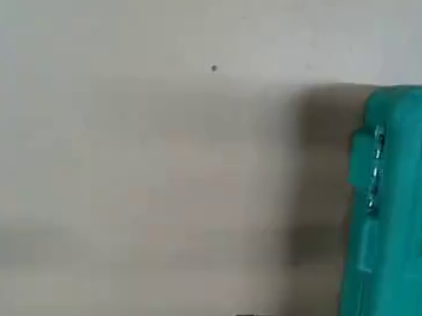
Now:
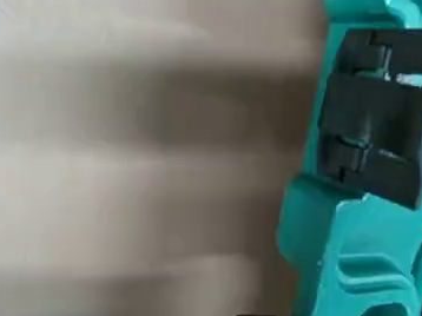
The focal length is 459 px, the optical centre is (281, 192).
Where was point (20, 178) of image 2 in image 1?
out of view
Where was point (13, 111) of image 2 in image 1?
out of view
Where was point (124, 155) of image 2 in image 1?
out of view
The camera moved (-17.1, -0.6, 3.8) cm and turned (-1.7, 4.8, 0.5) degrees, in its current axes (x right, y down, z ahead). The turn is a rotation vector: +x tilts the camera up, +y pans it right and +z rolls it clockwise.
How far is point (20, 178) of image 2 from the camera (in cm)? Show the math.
In image 1: out of view, so can't triangulate
Depth by eye ≈ 15.9 cm
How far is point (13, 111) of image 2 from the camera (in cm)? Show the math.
In image 1: out of view, so can't triangulate
Depth by eye ≈ 15.3 cm
